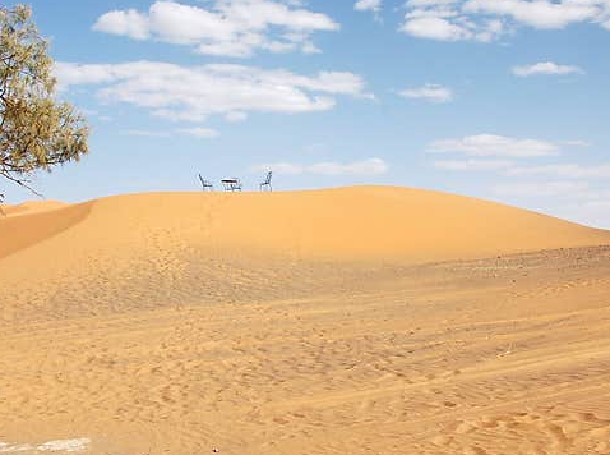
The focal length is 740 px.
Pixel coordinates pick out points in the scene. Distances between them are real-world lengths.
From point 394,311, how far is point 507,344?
203 inches

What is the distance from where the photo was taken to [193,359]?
46.8ft

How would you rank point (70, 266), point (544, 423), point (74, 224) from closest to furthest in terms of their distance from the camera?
point (544, 423) → point (70, 266) → point (74, 224)

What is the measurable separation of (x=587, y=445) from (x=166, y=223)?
2932cm

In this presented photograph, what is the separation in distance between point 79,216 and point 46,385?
2716 cm

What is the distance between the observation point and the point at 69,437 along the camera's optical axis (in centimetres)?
937

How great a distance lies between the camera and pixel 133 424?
993 centimetres

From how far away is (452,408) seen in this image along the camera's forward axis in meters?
9.81

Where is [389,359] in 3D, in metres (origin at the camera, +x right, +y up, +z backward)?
(1.49, -2.35, -13.22)

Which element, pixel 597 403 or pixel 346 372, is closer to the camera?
pixel 597 403

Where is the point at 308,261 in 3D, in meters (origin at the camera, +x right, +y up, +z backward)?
(0.10, -1.40, -30.33)

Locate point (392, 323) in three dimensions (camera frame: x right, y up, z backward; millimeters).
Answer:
(1948, -2181, -16836)

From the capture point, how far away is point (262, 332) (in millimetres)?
16654

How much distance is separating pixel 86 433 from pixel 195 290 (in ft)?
46.4

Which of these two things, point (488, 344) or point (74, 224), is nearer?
point (488, 344)

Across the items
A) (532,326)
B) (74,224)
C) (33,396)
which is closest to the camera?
(33,396)

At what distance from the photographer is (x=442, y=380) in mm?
11446

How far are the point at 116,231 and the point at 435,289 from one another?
17.0m

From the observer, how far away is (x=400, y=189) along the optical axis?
49.4 m

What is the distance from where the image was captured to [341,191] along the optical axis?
153ft

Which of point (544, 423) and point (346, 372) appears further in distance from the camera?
point (346, 372)

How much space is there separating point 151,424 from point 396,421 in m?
3.29

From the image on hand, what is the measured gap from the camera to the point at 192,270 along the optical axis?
2702 centimetres
